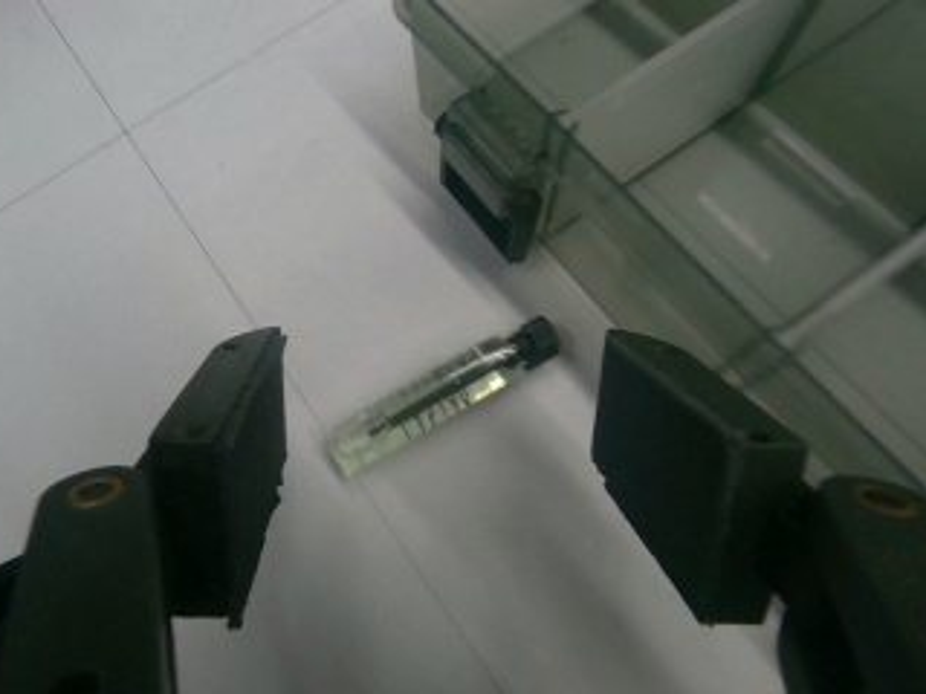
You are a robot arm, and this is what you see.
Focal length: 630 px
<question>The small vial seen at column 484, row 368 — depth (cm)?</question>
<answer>Looks like 13.0 cm.</answer>
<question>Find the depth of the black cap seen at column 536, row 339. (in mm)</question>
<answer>Roughly 128 mm.</answer>
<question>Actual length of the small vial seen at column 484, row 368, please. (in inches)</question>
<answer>Best guess, 2.1 in.</answer>
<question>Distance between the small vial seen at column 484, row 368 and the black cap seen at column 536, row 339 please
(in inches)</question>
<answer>Close to 0.5 in.</answer>
